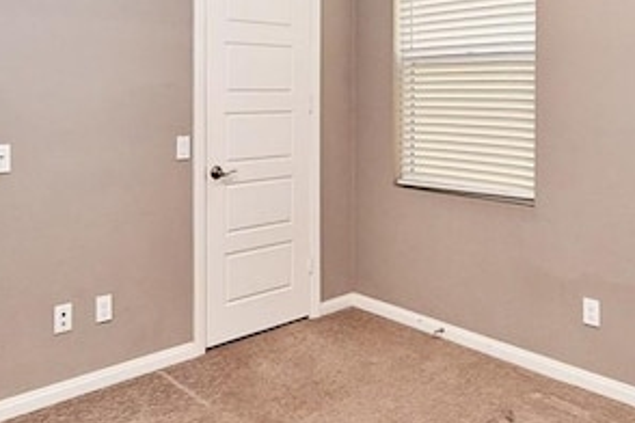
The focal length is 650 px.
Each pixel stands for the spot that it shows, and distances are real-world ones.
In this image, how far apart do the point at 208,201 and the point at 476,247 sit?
1.43 meters

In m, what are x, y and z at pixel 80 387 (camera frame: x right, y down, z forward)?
(-1.07, 0.78, 3.01)

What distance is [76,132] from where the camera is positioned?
2834 mm

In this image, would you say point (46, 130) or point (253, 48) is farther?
point (253, 48)

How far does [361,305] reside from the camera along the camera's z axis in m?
4.18

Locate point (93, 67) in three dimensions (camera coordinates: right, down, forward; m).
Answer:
(-1.01, -0.65, 2.84)

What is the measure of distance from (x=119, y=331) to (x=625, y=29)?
266cm

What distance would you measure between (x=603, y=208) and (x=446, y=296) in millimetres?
1033

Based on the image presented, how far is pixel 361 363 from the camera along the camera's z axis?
133 inches

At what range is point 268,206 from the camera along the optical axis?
145 inches

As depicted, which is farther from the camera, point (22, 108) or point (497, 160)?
point (497, 160)

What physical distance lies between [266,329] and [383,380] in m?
0.84

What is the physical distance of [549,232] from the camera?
319cm

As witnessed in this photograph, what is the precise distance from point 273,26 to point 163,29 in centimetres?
71

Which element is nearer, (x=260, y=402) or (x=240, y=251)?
(x=260, y=402)

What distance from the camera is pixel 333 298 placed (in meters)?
4.13

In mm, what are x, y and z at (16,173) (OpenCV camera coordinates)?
(-1266, -164, 2677)

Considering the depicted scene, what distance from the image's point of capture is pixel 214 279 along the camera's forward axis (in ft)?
11.4

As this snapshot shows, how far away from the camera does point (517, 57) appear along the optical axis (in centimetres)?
322

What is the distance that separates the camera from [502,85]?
3318 mm

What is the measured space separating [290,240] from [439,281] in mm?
867
